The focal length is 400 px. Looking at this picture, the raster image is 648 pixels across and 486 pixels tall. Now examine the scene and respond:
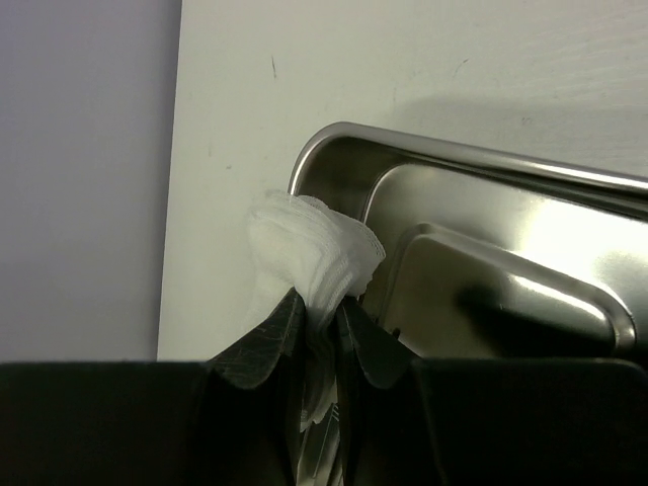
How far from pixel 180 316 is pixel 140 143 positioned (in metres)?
0.200

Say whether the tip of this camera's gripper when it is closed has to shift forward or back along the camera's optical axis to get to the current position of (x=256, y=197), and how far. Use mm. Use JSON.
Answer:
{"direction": "forward", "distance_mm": 124}

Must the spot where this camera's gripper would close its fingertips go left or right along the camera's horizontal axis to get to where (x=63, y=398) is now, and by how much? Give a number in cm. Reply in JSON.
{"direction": "left", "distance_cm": 1.8}

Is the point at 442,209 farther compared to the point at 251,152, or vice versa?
the point at 251,152

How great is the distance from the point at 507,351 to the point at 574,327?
2.4 cm

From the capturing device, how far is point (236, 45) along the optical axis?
30.4 cm

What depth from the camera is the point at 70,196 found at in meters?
0.404

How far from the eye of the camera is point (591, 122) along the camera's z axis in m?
0.120

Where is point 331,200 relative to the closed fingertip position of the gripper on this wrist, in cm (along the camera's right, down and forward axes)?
(0.7, -3.7, 3.0)

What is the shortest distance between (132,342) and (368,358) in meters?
0.452

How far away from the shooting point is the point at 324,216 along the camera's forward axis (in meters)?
0.134

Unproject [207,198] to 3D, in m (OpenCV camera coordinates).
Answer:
(-0.097, -0.036, 0.337)

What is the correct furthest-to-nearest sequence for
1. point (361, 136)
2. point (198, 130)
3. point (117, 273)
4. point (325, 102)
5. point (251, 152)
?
point (117, 273) → point (198, 130) → point (251, 152) → point (325, 102) → point (361, 136)

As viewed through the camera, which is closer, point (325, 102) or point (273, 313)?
point (273, 313)

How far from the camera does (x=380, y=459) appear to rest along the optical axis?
0.192 feet

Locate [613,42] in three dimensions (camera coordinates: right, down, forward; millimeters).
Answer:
(86, -59, 117)

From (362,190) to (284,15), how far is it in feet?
0.479

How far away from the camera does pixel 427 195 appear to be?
0.163 meters

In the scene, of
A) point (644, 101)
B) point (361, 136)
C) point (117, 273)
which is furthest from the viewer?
point (117, 273)

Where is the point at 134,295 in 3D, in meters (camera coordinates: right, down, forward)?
(-0.215, 0.061, 0.454)

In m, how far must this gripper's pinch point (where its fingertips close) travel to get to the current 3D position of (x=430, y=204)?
0.059

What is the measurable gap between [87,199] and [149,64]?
16.1cm

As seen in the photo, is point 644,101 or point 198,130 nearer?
point 644,101

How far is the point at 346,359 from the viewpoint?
3.40 inches

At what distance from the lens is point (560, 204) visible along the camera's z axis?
0.410ft

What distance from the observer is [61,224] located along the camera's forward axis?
1.321 feet

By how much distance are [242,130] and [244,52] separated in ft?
0.193
